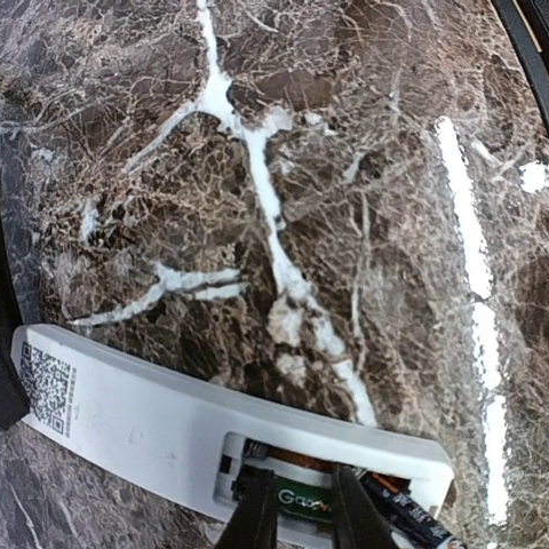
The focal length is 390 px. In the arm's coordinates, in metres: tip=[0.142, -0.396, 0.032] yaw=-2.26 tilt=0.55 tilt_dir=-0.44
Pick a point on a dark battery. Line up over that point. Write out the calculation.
Dark battery: pixel (395, 506)
Spot straight below the gripper: (314, 457)
Offset right in the picture ≈ 0.023 m
Offset up in the picture ≈ -0.001 m
Picture right, in the arm's axes = (cos(yaw), sin(yaw)) = (cos(-2.26), sin(-2.26)) = (-0.636, -0.772)
Picture up, in the arm's axes = (-sin(yaw), cos(yaw)) = (0.772, -0.636)
Move = offset right · picture right + offset up · picture up = 0.023 · (-0.636, -0.772) + (-0.001) · (0.772, -0.636) = (-0.015, -0.017) m
Target = tip + move = (0.142, -0.396) + (-0.015, -0.017) = (0.127, -0.413) m
Length of the move = √((-0.015)² + (-0.017)²) = 0.023 m
Lined up already (within 0.02 m)? 0.023 ≥ 0.02, so no
